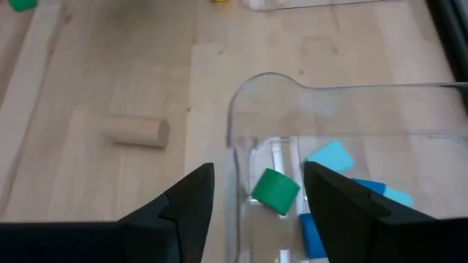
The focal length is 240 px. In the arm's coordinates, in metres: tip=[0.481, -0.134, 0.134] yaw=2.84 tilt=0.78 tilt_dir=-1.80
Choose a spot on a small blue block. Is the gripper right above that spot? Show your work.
Small blue block: pixel (332, 156)
Spot straight below the gripper: (256, 207)
Error right in the picture: about 0.073 m
Error up in the picture: about 0.042 m
Picture right, in the arm's axes = (cos(yaw), sin(yaw)) = (cos(2.84), sin(2.84)) = (-0.955, 0.297)
Picture up, in the arm's axes = (-sin(yaw), cos(yaw)) = (-0.297, -0.955)
Move = error right * picture right + error up * picture up = 0.073 * (-0.955, 0.297) + 0.042 * (-0.297, -0.955) = (-0.082, -0.018) m
Goal = tip + move = (0.481, -0.134) + (-0.082, -0.018) = (0.399, -0.152) m
Distance to move = sqrt((-0.082)^2 + (-0.018)^2) = 0.084 m
Lined up (within 0.02 m)? 0.084 >= 0.02, so no
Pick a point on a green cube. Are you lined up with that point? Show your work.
Green cube: pixel (275, 192)
Spot straight below the gripper: (256, 207)
Error right in the picture: about 0.018 m
Error up in the picture: about 0.011 m
Picture right, in the arm's axes = (cos(yaw), sin(yaw)) = (cos(2.84), sin(2.84)) = (-0.955, 0.297)
Picture up, in the arm's axes = (-sin(yaw), cos(yaw)) = (-0.297, -0.955)
Move = error right * picture right + error up * picture up = 0.018 * (-0.955, 0.297) + 0.011 * (-0.297, -0.955) = (-0.020, -0.005) m
Goal = tip + move = (0.481, -0.134) + (-0.020, -0.005) = (0.461, -0.139) m
Distance to move = sqrt((-0.020)^2 + (-0.005)^2) = 0.021 m
Lined up (within 0.02 m)? 0.021 >= 0.02, so no
